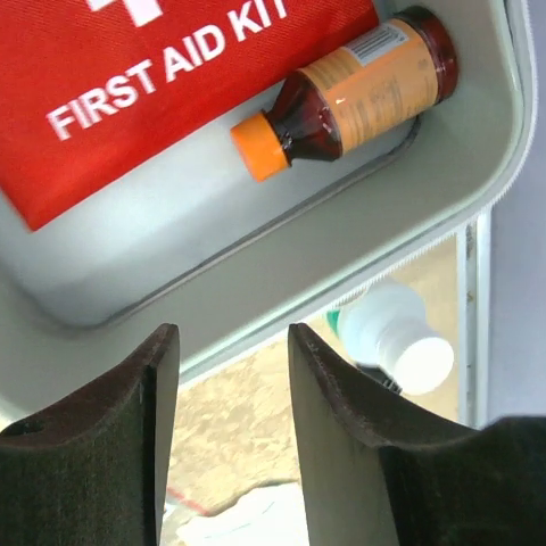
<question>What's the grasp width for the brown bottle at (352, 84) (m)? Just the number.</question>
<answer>0.042</answer>
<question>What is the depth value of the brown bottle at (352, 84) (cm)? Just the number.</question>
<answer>20.9</answer>
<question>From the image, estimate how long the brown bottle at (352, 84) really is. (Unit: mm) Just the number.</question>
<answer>103</answer>
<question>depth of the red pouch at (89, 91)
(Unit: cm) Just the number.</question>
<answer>20.9</answer>
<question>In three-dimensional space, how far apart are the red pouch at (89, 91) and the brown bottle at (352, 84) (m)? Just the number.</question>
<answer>0.112</answer>
